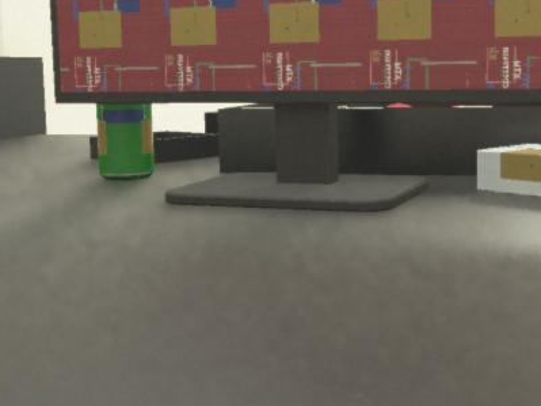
> Could you work out the distance between the surface at (x=335, y=86) and the jar at (x=125, y=140)? Round it.
28 cm.
> distance from camera to the jar at (x=125, y=140)? Round it.
99 cm.
> How far is the surface at (x=195, y=220) from where the picture was taken? Round it.
73 cm.
> Relative to the surface at (x=213, y=198), how far back does the surface at (x=94, y=60) sit? Round it.
12 cm.
> Find the real distance, not the image one, between the surface at (x=267, y=193) and the surface at (x=94, y=60). Round it.
25 cm.
> What's the distance from my viewpoint to the surface at (x=335, y=86)? Round it.
82 cm.
> Can you tell how far the surface at (x=267, y=193) is from the camera? Round it.
80 cm.
> How far back from the lens is the surface at (x=397, y=45)? Round it.
79 cm.
